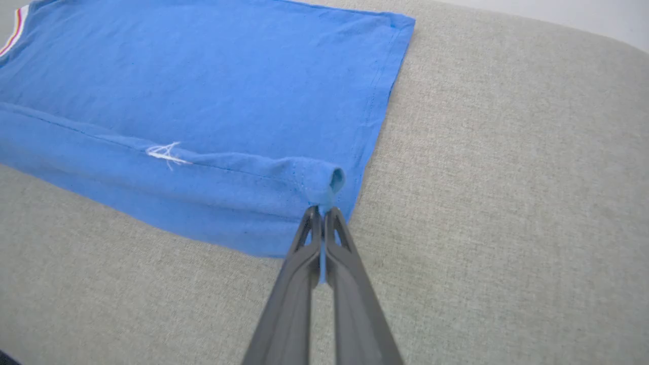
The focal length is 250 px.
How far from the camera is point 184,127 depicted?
21.0 centimetres

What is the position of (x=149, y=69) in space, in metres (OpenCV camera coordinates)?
(-0.171, -0.110, 0.239)

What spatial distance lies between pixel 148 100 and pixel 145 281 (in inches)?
6.19

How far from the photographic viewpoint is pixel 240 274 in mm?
170

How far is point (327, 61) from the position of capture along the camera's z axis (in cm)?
23.6

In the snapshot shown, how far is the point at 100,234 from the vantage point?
185 mm

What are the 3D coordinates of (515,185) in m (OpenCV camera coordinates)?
(0.142, 0.003, 0.182)

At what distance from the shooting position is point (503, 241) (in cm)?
16.7

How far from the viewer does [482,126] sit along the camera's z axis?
0.202 meters

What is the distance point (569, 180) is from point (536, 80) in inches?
4.02

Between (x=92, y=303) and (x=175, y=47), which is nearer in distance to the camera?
(x=92, y=303)

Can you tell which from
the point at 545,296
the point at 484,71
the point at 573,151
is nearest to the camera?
the point at 545,296

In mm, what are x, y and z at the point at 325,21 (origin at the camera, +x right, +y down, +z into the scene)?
(2, -171, 262)

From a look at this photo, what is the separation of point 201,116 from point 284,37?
118mm

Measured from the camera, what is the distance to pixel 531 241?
0.167 meters

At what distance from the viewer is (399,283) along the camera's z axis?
16.0cm

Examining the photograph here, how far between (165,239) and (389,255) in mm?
161

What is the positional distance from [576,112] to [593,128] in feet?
0.062

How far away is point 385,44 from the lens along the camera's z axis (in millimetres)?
243

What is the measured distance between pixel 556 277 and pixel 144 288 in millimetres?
281

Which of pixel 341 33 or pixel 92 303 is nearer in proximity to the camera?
pixel 92 303

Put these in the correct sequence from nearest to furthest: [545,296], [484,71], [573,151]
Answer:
[545,296], [573,151], [484,71]

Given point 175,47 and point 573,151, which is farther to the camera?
point 175,47
